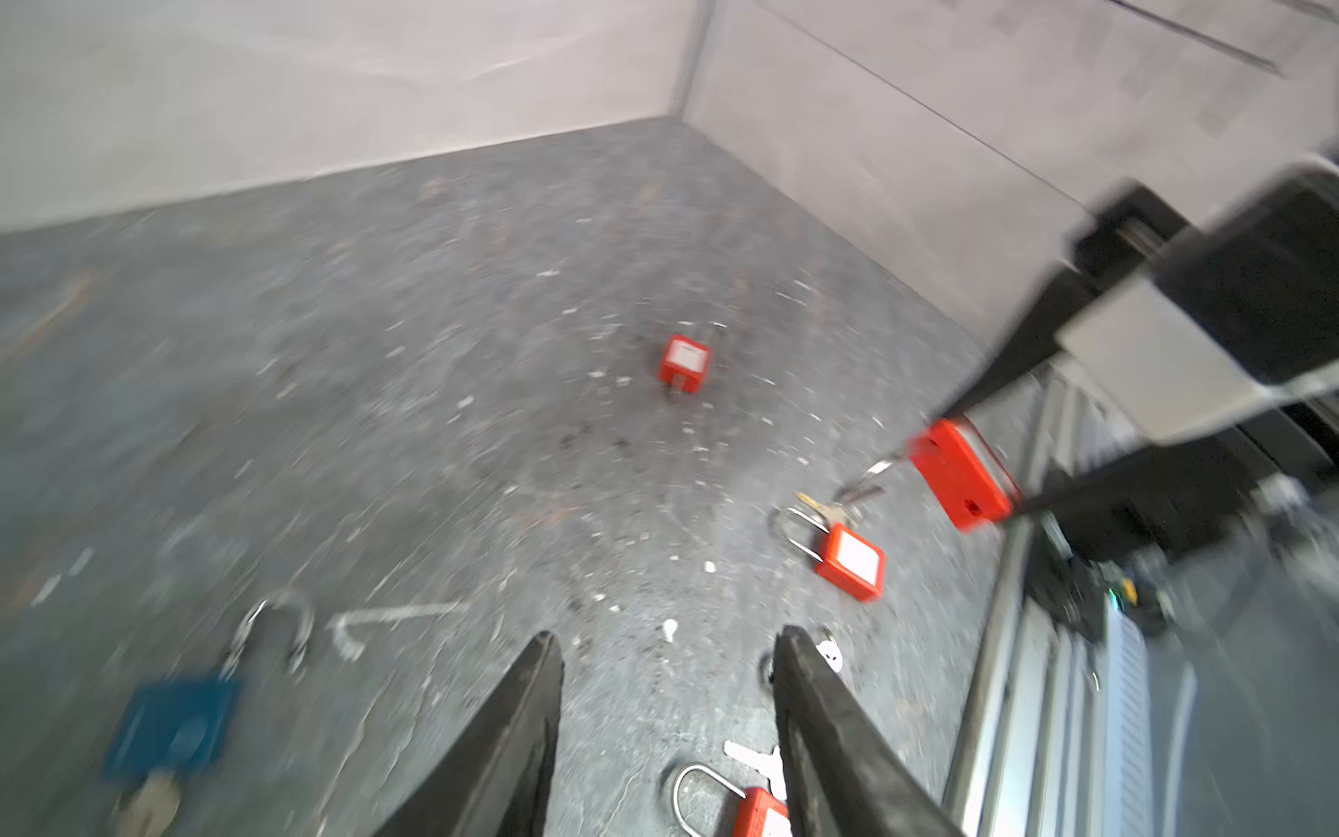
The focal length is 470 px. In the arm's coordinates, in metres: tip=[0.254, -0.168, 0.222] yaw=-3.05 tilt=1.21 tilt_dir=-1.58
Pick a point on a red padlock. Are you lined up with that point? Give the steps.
Red padlock: at (755, 809)
Spot straight below the gripper: (560, 779)
Error right in the picture ≈ 0.102 m
Error up in the picture ≈ -0.012 m
Picture right, in the arm's axes = (cos(yaw), sin(yaw)) = (cos(-3.05), sin(-3.05)) = (-0.996, -0.091)
Picture up, in the arm's axes = (-sin(yaw), cos(yaw)) = (0.091, -0.996)
Move = error right × picture right + error up × picture up = 0.102 × (-0.996, -0.091) + (-0.012) × (0.091, -0.996) = (-0.103, 0.003) m
New position = tip + move = (0.254, -0.168) + (-0.103, 0.003) = (0.151, -0.165) m
Length of the move = √((-0.103)² + 0.003²) = 0.103 m
Lined up (within 0.02 m)? 0.103 ≥ 0.02, so no
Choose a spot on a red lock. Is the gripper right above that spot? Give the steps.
Red lock: at (685, 358)
Spot straight below the gripper: (560, 779)
Error right in the picture ≈ 0.071 m
Error up in the picture ≈ 0.289 m
Picture right, in the arm's axes = (cos(yaw), sin(yaw)) = (cos(-3.05), sin(-3.05)) = (-0.996, -0.091)
Picture up, in the arm's axes = (-sin(yaw), cos(yaw)) = (0.091, -0.996)
Move = error right × picture right + error up × picture up = 0.071 × (-0.996, -0.091) + 0.289 × (0.091, -0.996) = (-0.044, -0.294) m
New position = tip + move = (0.254, -0.168) + (-0.044, -0.294) = (0.210, -0.462) m
Length of the move = √((-0.044)² + (-0.294)²) = 0.297 m
Lined up (within 0.02 m)? 0.297 ≥ 0.02, so no
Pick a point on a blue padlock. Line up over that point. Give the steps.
Blue padlock: at (178, 713)
Spot straight below the gripper: (560, 779)
Error right in the picture ≈ -0.173 m
Error up in the picture ≈ 0.018 m
Picture right, in the arm's axes = (cos(yaw), sin(yaw)) = (cos(-3.05), sin(-3.05)) = (-0.996, -0.091)
Picture up, in the arm's axes = (-sin(yaw), cos(yaw)) = (0.091, -0.996)
Move = error right × picture right + error up × picture up = -0.173 × (-0.996, -0.091) + 0.018 × (0.091, -0.996) = (0.174, -0.002) m
New position = tip + move = (0.254, -0.168) + (0.174, -0.002) = (0.428, -0.170) m
Length of the move = √(0.174² + (-0.002)²) = 0.174 m
Lined up already (within 0.02 m)? 0.174 ≥ 0.02, so no
